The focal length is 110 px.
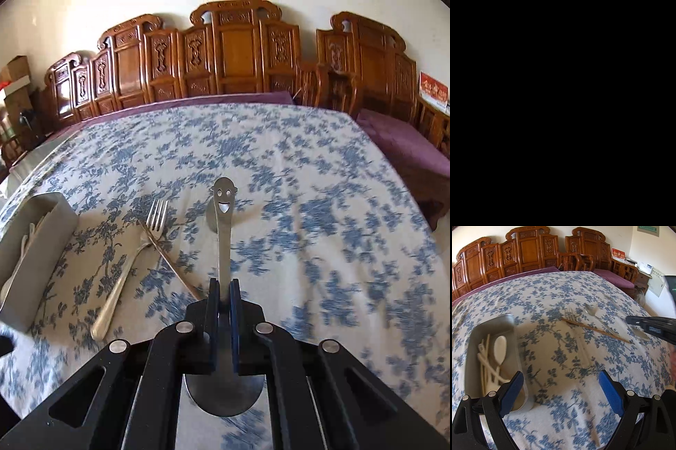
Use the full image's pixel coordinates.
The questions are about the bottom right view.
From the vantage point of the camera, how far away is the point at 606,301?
38.5 cm

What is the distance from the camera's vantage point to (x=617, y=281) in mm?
870

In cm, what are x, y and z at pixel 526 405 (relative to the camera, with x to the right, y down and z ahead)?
(-5.2, 9.4, 12.0)

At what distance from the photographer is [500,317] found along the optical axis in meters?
0.221

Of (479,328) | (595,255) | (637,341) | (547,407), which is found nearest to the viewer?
(547,407)

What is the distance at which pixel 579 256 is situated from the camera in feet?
2.104

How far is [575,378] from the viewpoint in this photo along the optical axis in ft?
0.631

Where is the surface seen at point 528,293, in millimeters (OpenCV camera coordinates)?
(-147, -189, 400)

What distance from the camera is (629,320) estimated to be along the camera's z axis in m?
0.203

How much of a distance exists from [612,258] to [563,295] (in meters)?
1.455

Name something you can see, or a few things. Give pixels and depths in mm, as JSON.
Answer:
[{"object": "grey metal tray", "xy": [493, 327], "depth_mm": 228}]

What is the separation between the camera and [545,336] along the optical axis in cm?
25.5

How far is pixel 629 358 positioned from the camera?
0.224 meters

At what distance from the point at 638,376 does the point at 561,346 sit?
19.8 cm

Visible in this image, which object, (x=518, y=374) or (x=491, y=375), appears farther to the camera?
(x=491, y=375)

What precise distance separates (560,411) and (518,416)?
0.077 m

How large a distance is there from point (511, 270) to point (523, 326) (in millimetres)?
1130

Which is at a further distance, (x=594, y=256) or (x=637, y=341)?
(x=594, y=256)
